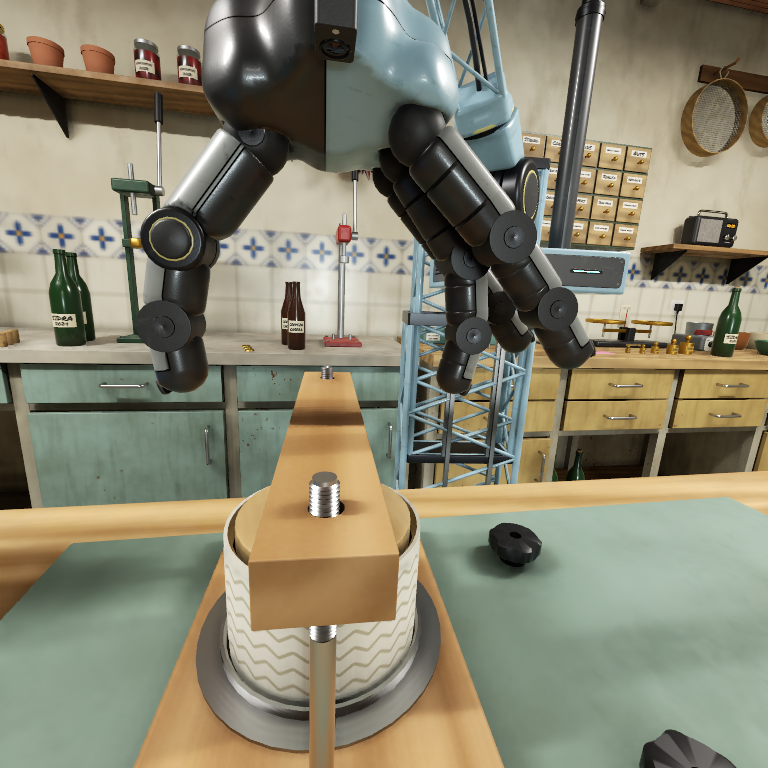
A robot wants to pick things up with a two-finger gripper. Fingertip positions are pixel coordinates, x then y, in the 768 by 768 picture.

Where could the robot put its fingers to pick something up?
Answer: [[475, 544], [551, 565]]

